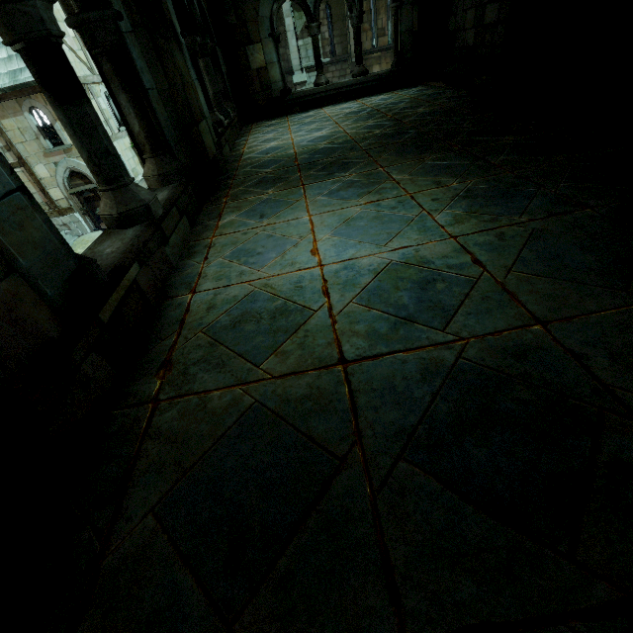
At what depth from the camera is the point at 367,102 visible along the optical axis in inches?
281

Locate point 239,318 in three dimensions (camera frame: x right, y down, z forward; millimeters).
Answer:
(-433, 14, 1788)

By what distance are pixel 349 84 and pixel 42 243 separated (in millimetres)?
8529

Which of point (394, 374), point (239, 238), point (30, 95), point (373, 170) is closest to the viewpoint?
point (394, 374)

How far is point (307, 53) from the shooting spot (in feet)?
63.9

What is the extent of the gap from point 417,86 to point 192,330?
8.64m

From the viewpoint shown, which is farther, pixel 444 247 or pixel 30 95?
pixel 30 95

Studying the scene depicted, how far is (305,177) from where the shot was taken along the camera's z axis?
3.62 m

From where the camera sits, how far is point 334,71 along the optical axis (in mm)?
20078

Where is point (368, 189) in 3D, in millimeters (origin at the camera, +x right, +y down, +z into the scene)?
(487, -1192, 2969)

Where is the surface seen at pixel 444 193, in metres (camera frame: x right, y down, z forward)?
(1.05, -1.01, 2.59)

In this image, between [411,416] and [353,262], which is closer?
[411,416]

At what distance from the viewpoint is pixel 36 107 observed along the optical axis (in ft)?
52.7

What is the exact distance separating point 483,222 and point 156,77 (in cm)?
312

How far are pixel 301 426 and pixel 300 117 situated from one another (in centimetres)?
786

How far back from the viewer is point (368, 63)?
20.0 meters

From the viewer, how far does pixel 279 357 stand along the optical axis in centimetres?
150

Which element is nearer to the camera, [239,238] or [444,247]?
[444,247]

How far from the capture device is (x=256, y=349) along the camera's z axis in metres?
1.57

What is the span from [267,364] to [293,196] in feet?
7.38

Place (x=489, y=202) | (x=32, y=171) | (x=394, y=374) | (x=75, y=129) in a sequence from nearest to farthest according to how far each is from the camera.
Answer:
1. (x=394, y=374)
2. (x=75, y=129)
3. (x=489, y=202)
4. (x=32, y=171)

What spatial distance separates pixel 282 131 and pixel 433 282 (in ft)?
19.3

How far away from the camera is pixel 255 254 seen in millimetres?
2363
